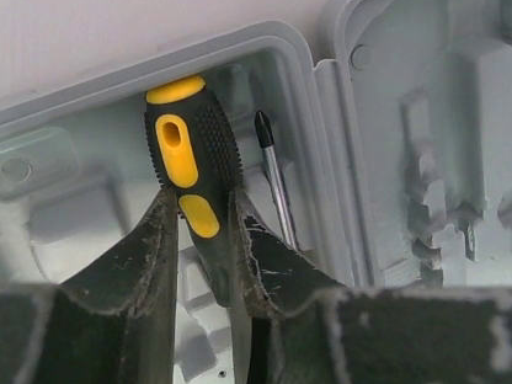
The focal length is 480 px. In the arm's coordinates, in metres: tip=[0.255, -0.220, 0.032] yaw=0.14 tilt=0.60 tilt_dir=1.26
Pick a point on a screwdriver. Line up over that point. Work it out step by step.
Screwdriver: pixel (186, 154)
Spot straight below the gripper: (203, 202)
Gap right in the image ≈ -0.007 m
Gap up in the image ≈ 0.021 m
Image right, in the arm's axes = (cos(yaw), sin(yaw)) = (cos(0.14), sin(0.14)) = (0.990, 0.140)
Image up, in the arm's axes = (-sin(yaw), cos(yaw)) = (-0.140, 0.990)
Move = gap right · image right + gap up · image up = -0.007 · (0.990, 0.140) + 0.021 · (-0.140, 0.990) = (-0.010, 0.020) m
Target = tip + move = (0.255, -0.220) + (-0.010, 0.020) = (0.245, -0.200) m
Distance to move = √((-0.010)² + 0.020²) = 0.022 m
Lined up before the move (within 0.02 m)? 0.022 ≥ 0.02, so no
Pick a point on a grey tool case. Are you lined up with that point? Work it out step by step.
Grey tool case: pixel (47, 169)
Spot straight below the gripper: (203, 202)
Gap right in the image ≈ -0.045 m
Gap up in the image ≈ 0.010 m
Image right, in the arm's axes = (cos(yaw), sin(yaw)) = (cos(0.14), sin(0.14)) = (0.990, 0.140)
Image up, in the arm's axes = (-sin(yaw), cos(yaw)) = (-0.140, 0.990)
Move = gap right · image right + gap up · image up = -0.045 · (0.990, 0.140) + 0.010 · (-0.140, 0.990) = (-0.046, 0.004) m
Target = tip + move = (0.255, -0.220) + (-0.046, 0.004) = (0.209, -0.216) m
Distance to move = √((-0.046)² + 0.004²) = 0.046 m
Lined up (within 0.02 m)? 0.046 ≥ 0.02, so no
